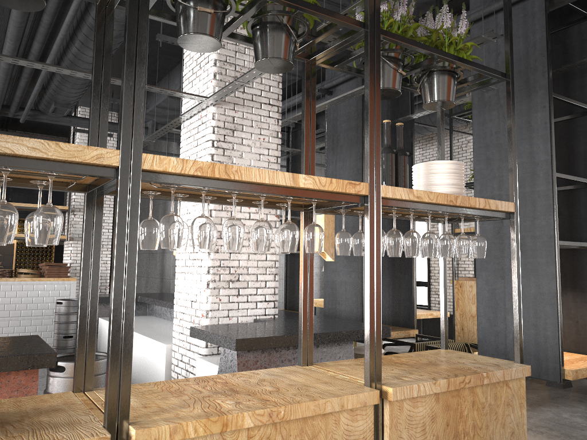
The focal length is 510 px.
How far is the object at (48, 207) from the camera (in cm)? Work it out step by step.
Edges: (47, 175), (36, 241)
Real size ≈ 24.4 cm
Size in pixels = √((47 − 36)² + (241 − 175)²) = 67 px
Depth = focal length × real size ÷ size in pixels = 510 × 24.4 ÷ 67 = 185.7 cm
